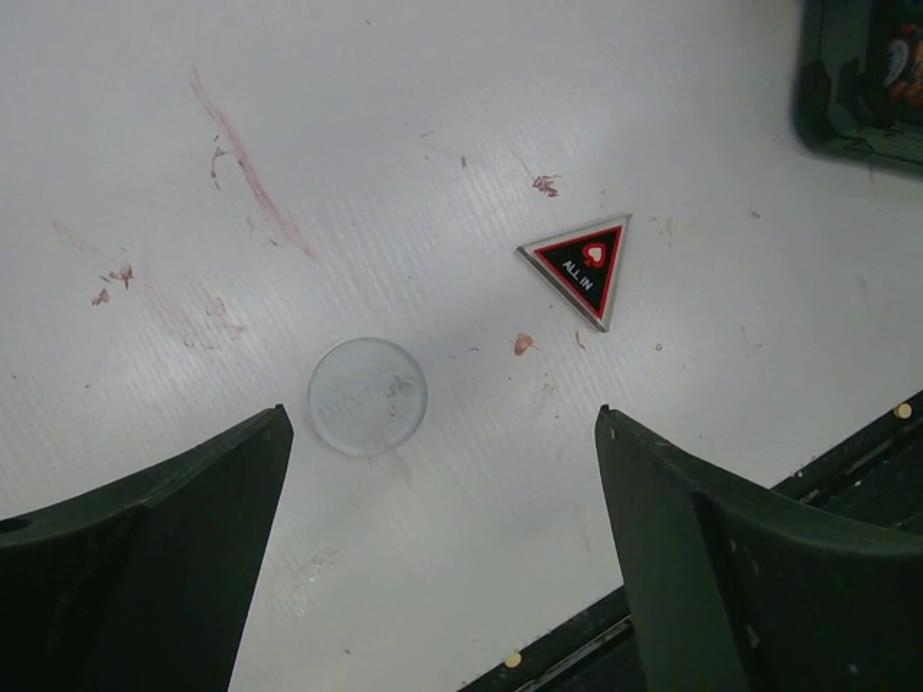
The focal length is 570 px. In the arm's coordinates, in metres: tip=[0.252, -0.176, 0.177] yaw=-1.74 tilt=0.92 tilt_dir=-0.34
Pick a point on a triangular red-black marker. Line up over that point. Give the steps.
Triangular red-black marker: pixel (584, 264)
Where the gripper would land: (390, 396)
Error right in the image ≈ 0.109 m
Error up in the image ≈ 0.074 m
Image right, in the arm's axes = (cos(yaw), sin(yaw)) = (cos(-1.74), sin(-1.74)) = (-0.168, -0.986)
Image up, in the arm's axes = (-sin(yaw), cos(yaw)) = (0.986, -0.168)
Move = error right × image right + error up × image up = 0.109 × (-0.168, -0.986) + 0.074 × (0.986, -0.168) = (0.055, -0.120) m
New position = tip + move = (0.252, -0.176) + (0.055, -0.120) = (0.307, -0.296) m
Distance to move = √(0.055² + (-0.120)²) = 0.132 m
Lined up already (within 0.02 m)? 0.132 ≥ 0.02, so no
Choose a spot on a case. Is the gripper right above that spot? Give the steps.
Case: pixel (866, 72)
Where the gripper would land: (390, 396)
Error right in the image ≈ 0.252 m
Error up in the image ≈ 0.175 m
Image right, in the arm's axes = (cos(yaw), sin(yaw)) = (cos(-1.74), sin(-1.74)) = (-0.168, -0.986)
Image up, in the arm's axes = (-sin(yaw), cos(yaw)) = (0.986, -0.168)
Move = error right × image right + error up × image up = 0.252 × (-0.168, -0.986) + 0.175 × (0.986, -0.168) = (0.130, -0.278) m
New position = tip + move = (0.252, -0.176) + (0.130, -0.278) = (0.382, -0.454) m
Distance to move = √(0.130² + (-0.278)²) = 0.307 m
Lined up (within 0.02 m)? 0.307 ≥ 0.02, so no
